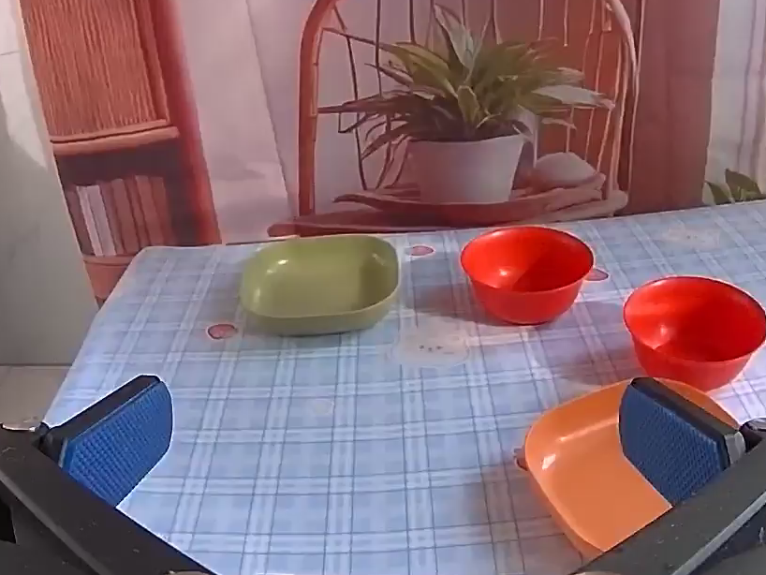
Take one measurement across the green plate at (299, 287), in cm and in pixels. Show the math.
Actual size ≈ 15.1 cm
Opposite edges: (241, 291), (398, 279)
Size in pixels = √((398 − 241)² + (291 − 279)²) = 157 px
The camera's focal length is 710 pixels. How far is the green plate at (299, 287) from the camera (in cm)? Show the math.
Depth = focal length × actual size ÷ size in pixels = 710 × 15.1 ÷ 157 = 68.3 cm
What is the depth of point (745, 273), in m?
0.648
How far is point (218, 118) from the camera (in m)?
0.840
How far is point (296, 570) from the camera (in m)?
0.397
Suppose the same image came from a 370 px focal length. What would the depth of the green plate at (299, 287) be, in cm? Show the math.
Depth = focal length × actual size ÷ size in pixels = 370 × 15.1 ÷ 157 = 35.6 cm
